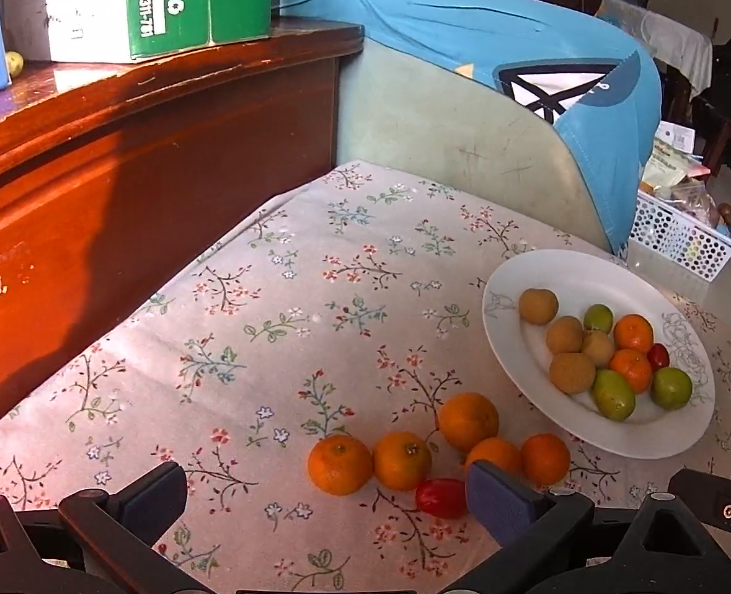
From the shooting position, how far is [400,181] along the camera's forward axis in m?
0.468

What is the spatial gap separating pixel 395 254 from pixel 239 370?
0.166 m

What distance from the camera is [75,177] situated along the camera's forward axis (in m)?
0.235

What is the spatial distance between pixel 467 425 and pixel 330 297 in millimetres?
147

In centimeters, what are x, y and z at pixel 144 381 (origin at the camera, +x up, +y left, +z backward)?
(-5.0, 13.7, -26.1)

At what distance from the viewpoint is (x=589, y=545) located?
0.078m

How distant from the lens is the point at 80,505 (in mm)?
79

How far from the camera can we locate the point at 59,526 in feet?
0.235

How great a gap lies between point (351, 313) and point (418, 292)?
0.182 ft

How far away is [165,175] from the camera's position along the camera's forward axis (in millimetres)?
304

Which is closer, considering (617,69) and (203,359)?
(203,359)

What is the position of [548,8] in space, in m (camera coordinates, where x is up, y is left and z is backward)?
(0.267, -0.169, -0.340)

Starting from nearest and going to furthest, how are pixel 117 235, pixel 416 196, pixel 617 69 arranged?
pixel 117 235, pixel 617 69, pixel 416 196

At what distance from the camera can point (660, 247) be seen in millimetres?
1137

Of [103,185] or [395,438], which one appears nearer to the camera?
[395,438]

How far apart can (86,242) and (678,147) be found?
1.569 metres

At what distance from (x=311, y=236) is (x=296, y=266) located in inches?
1.54

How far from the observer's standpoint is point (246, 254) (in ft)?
1.181

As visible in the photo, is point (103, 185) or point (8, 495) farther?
point (103, 185)

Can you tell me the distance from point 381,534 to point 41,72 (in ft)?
1.288

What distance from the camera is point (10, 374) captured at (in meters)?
0.231

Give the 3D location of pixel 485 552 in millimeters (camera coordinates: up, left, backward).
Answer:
(-124, -62, -200)

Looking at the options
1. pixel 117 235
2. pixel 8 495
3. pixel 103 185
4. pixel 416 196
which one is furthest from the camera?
pixel 416 196
